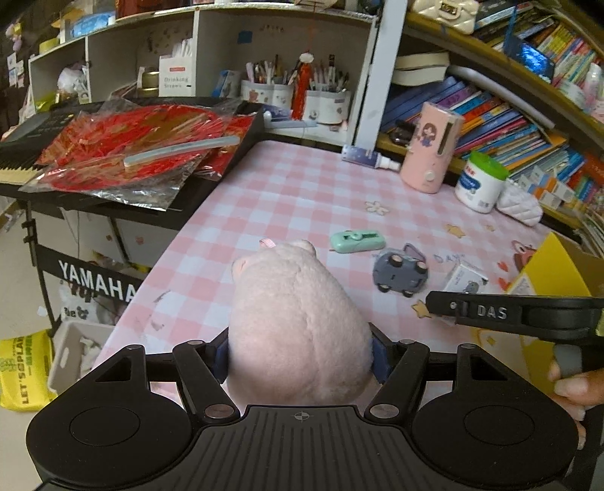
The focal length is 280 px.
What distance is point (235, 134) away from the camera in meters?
0.42

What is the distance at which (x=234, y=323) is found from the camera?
0.12 m

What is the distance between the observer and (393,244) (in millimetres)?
360

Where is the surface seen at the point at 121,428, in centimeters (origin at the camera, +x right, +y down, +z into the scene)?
(-4.2, 3.8, 4.6)

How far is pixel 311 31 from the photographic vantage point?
592 millimetres

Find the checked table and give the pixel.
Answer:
(295, 189)

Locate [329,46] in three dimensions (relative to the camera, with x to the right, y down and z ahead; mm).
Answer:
(72, -587, 610)

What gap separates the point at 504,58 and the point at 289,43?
0.56 metres

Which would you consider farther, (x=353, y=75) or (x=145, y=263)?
(x=145, y=263)

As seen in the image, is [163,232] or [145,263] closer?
[163,232]

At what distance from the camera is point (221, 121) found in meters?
0.43

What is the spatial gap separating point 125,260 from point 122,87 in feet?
2.28

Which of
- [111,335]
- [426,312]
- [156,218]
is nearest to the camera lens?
[111,335]

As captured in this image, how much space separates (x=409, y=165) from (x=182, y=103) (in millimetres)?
489

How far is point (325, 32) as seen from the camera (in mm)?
589

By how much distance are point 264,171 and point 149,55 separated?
2.429ft

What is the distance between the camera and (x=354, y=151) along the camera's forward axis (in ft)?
1.66

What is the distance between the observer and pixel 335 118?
0.65 meters
